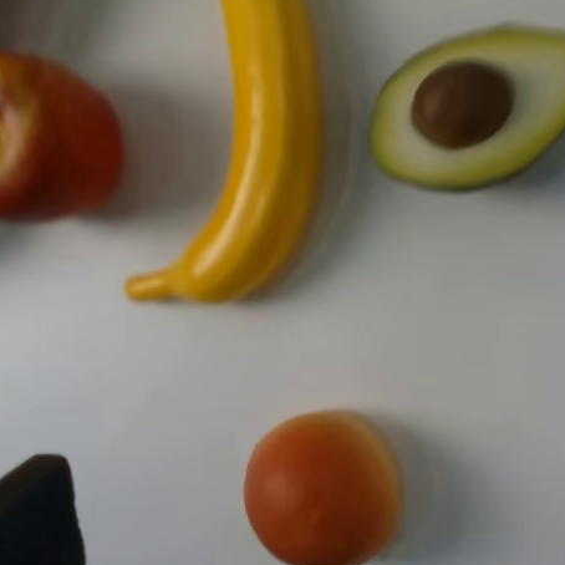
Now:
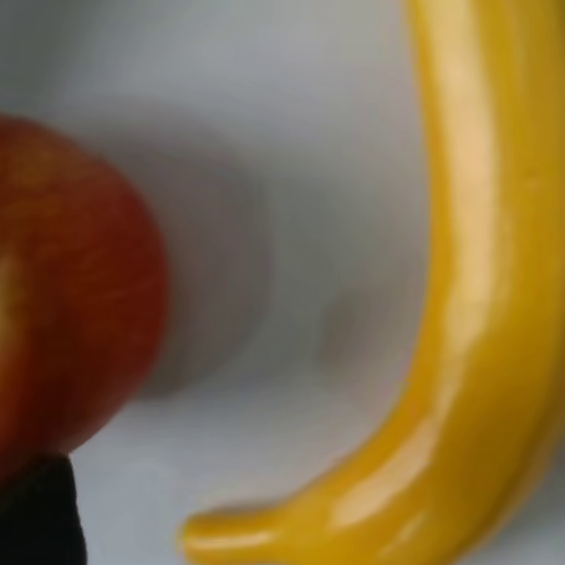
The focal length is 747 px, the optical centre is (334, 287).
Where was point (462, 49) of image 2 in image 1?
[240, 18]
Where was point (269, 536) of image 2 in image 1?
[165, 278]
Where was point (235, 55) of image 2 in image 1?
[166, 36]
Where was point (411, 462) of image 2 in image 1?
[220, 219]
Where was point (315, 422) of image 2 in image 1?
[198, 229]
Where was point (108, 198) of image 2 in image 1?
[90, 93]
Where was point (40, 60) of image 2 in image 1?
[76, 42]
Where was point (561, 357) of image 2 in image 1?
[282, 160]
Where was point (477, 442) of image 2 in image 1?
[245, 203]
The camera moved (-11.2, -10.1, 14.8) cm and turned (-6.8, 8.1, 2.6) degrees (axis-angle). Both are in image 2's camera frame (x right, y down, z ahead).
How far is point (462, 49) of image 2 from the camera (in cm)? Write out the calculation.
In image 1: (240, 18)
Lens distortion: small
Corrected for the turn = (240, 18) rotated by (6.8, -8.1, -2.6) degrees = (106, -90)
Disparity in x = 106 − 462 = -356 px
Pixels from centre = 106 − 334 = -228 px
Depth = (focal length × move right − pixels from centre × move ahead) / disparity = (747 × (-11.2) − (-228) × 14.8) / (-356) = (-8366.4 − (-3374.4)) / (-356) = -4992 / (-356) = 14.0 cm
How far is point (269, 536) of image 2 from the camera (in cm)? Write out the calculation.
In image 1: (165, 278)
Lens distortion: small
Corrected for the turn = (165, 278) rotated by (6.8, -8.1, -2.6) degrees = (45, 197)
Disparity in y = 197 − 536 = -339 px
Pixels from centre = 197 − 287 = -90 px
Depth = (focal length × move down − pixels from centre × move ahead) / disparity = (747 × (-10.1) − (-90) × 14.8) / (-339) = (-7544.7 − (-1332)) / (-339) = -6212.7 / (-339) = 18.3 cm
